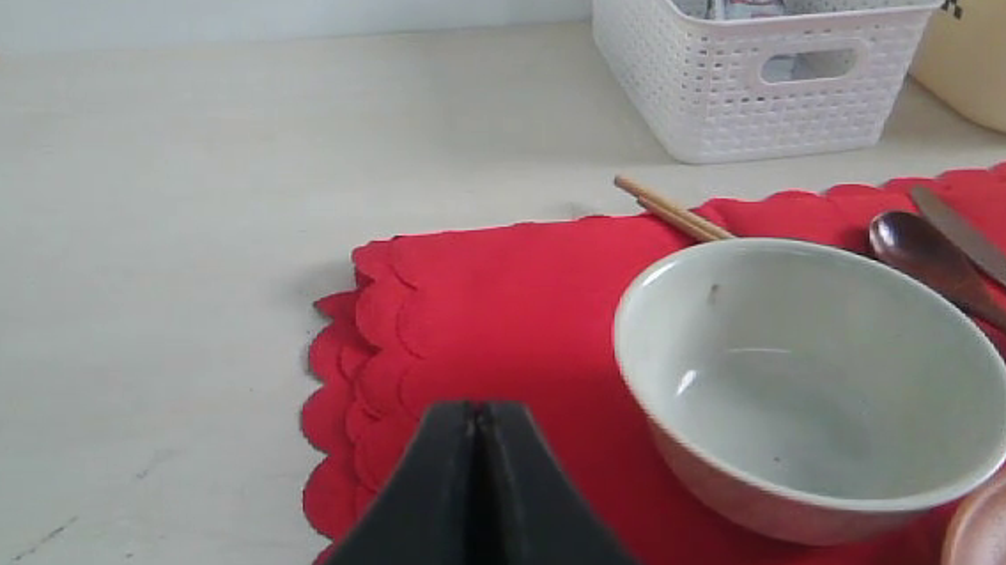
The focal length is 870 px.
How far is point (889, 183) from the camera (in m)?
0.481
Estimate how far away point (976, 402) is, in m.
0.291
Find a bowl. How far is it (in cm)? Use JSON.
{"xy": [824, 401], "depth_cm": 34.6}
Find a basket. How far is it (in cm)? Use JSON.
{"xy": [695, 77], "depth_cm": 46.7}
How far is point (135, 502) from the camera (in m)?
0.321
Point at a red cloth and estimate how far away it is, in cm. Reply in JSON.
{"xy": [498, 312], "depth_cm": 39.0}
